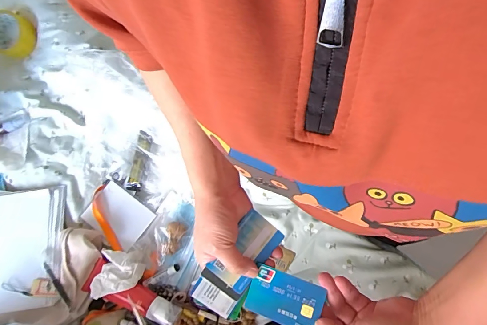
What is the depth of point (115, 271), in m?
0.58
